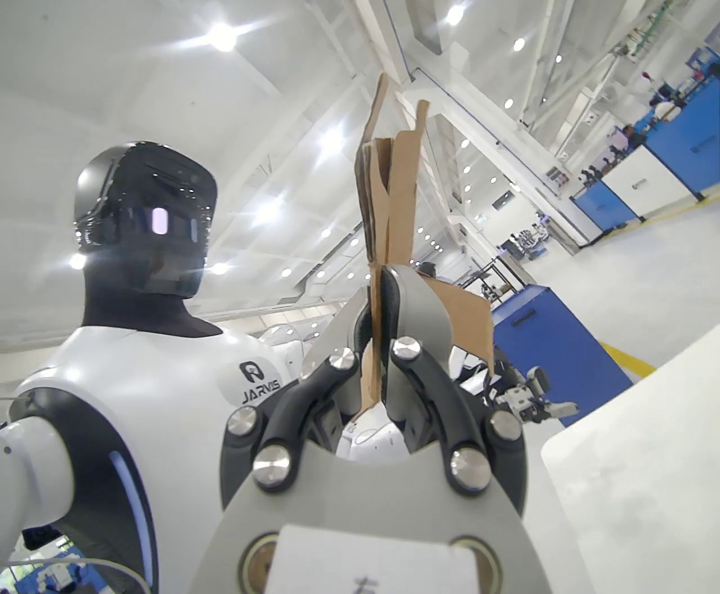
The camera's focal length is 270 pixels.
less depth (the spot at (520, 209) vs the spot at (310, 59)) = the spot at (310, 59)
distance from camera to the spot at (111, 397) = 0.23m
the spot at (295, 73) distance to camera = 3.33m
